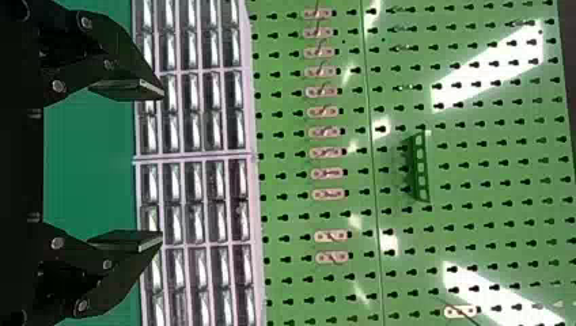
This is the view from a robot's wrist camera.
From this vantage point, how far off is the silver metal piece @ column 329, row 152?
Looking through the camera, the silver metal piece @ column 329, row 152 is about 0.709 m away.
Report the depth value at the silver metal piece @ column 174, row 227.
The silver metal piece @ column 174, row 227 has a depth from the camera of 0.544 m.
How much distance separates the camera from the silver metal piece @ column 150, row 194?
The silver metal piece @ column 150, row 194 lies at roughly 0.546 m from the camera.
